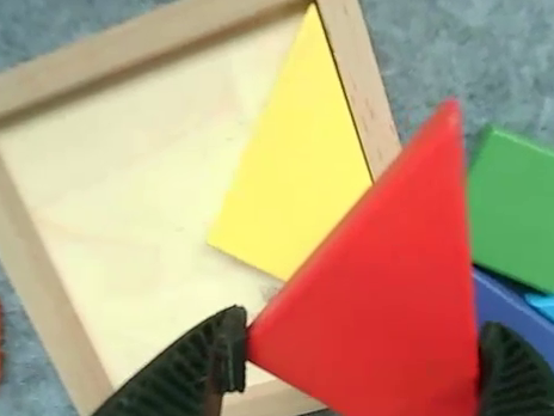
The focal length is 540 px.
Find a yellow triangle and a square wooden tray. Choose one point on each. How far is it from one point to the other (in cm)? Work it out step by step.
Yellow triangle: pixel (293, 171), depth ≈ 14.2 cm
Square wooden tray: pixel (31, 285), depth ≈ 16.7 cm
Difference across the image ≈ 8.8 cm
Depth difference = 16.7 - 14.2 = 2.5 cm
Total distance = sqrt(difference across the image^2 + depth difference^2) = sqrt(8.8^2 + 2.5^2) = 9.1 cm
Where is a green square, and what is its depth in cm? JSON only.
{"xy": [537, 207], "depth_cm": 13.7}
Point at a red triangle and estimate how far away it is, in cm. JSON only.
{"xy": [382, 310], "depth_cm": 10.7}
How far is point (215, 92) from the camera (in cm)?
14.5
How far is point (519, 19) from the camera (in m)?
0.134
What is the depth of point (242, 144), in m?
0.148
